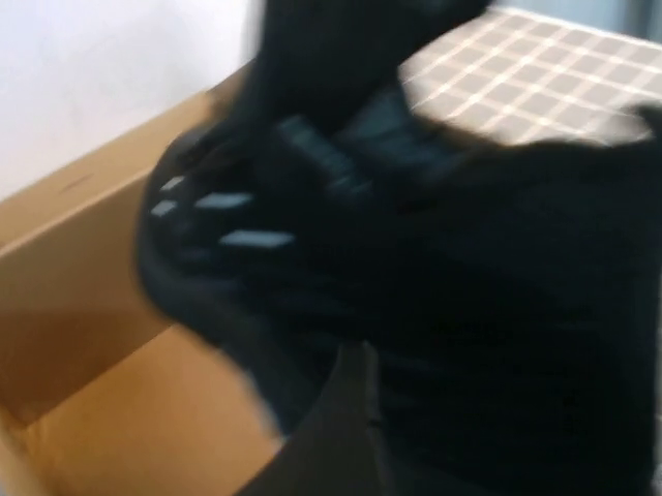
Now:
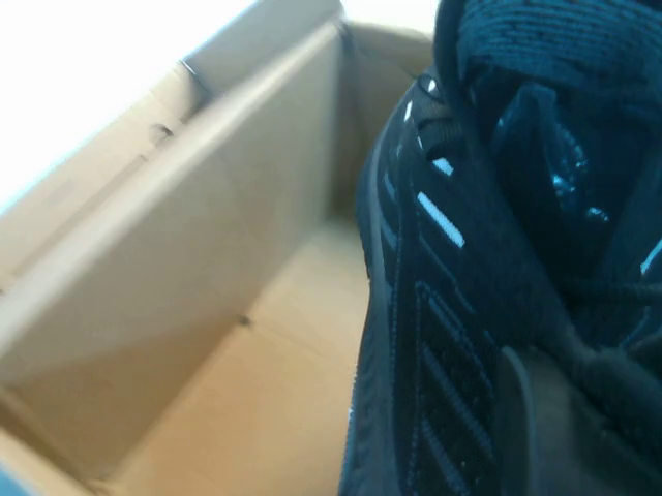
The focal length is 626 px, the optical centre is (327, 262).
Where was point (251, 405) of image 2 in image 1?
[206, 385]
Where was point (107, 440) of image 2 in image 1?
[72, 394]
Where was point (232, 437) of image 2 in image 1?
[182, 410]
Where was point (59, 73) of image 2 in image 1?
[96, 73]
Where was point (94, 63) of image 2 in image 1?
[129, 68]
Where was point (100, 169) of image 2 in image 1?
[119, 162]
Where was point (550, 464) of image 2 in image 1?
on the gripper
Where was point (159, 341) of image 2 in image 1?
[133, 313]
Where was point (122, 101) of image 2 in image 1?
[150, 105]
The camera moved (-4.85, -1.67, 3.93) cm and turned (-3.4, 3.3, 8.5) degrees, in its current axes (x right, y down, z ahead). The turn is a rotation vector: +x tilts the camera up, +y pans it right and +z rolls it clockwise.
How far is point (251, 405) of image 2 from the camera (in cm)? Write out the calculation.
In image 1: (206, 385)
Lens distortion: small
With the camera's turn undone = (206, 385) rotated by (3.4, -3.3, -8.5) degrees = (187, 367)
Parallax in x = 187 − 251 = -64 px
Pixels from centre = 187 − 327 = -140 px
Depth = (focal length × move right − pixels from centre × move ahead) ÷ parallax = (626 × (-4.85) − (-140) × 3.93) ÷ (-64) = (-3036.1 − (-550.2)) ÷ (-64) = -2485.9 ÷ (-64) = 38.8 cm
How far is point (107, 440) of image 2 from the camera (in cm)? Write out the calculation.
In image 1: (72, 394)
Lens distortion: small
With the camera's turn undone = (72, 394) rotated by (3.4, -3.3, -8.5) degrees = (53, 398)
Parallax in x = 53 − 107 = -54 px
Pixels from centre = 53 − 327 = -274 px
Depth = (focal length × move right − pixels from centre × move ahead) ÷ parallax = (626 × (-4.85) − (-274) × 3.93) ÷ (-54) = (-3036.1 − (-1076.82)) ÷ (-54) = -1959.28 ÷ (-54) = 36.3 cm
